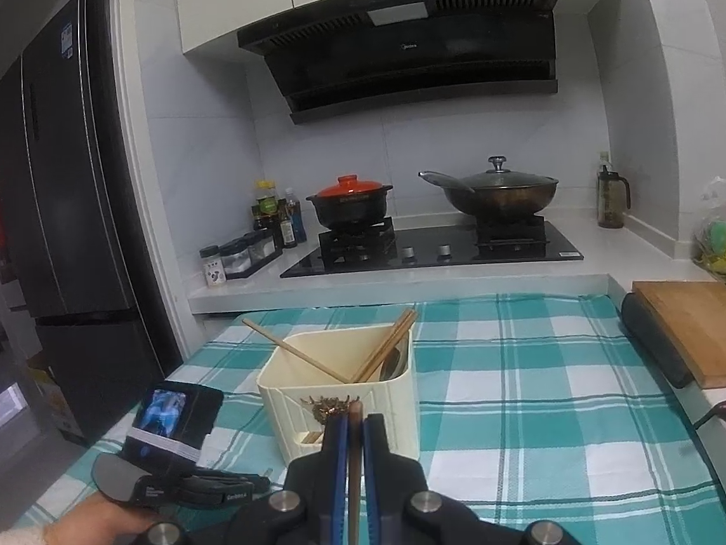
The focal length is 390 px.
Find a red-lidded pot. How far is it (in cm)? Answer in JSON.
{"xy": [350, 206], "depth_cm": 100.5}
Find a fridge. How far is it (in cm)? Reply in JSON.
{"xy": [47, 166], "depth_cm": 89.7}
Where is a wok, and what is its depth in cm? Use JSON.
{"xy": [502, 194], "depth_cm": 82.6}
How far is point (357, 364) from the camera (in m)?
0.478
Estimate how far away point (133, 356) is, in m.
1.069
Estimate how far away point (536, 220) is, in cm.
88.6
